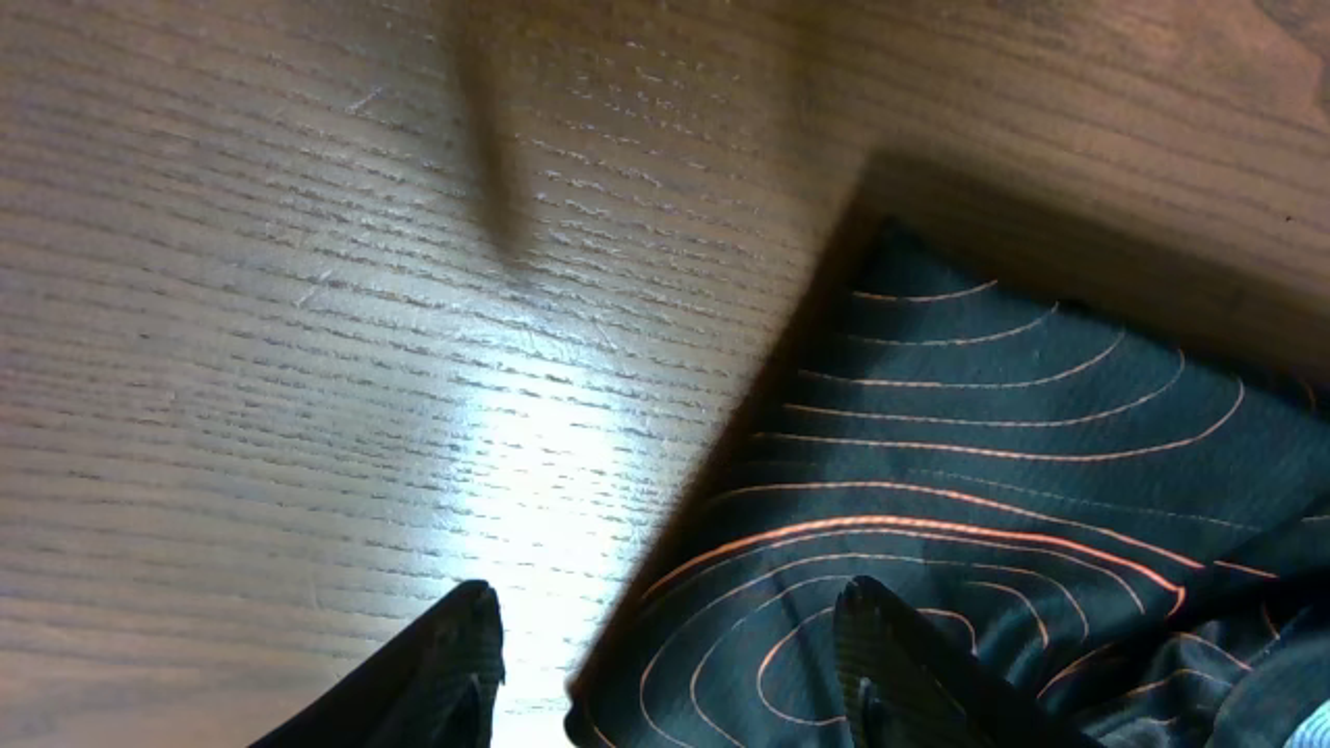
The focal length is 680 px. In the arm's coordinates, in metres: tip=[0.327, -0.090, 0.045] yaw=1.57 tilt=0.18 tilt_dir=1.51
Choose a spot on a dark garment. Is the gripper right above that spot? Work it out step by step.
Dark garment: at (1004, 460)
Going straight down, the gripper lands at: (621, 414)
Error right in the picture ~ 0.088 m
Error up in the picture ~ -0.015 m
Picture right, in the arm's axes = (cos(yaw), sin(yaw)) = (cos(1.57), sin(1.57)) = (0.001, 1.000)
Picture up, in the arm's axes = (-sin(yaw), cos(yaw)) = (-1.000, 0.001)
Move = error right * picture right + error up * picture up = 0.088 * (0.001, 1.000) + (-0.015) * (-1.000, 0.001) = (0.015, 0.088) m
New position = tip + move = (0.327, -0.090) + (0.015, 0.088) = (0.342, -0.002) m
Length of the move = sqrt(0.015**2 + 0.088**2) = 0.089 m
Lined up (within 0.02 m)? 0.089 >= 0.02, so no
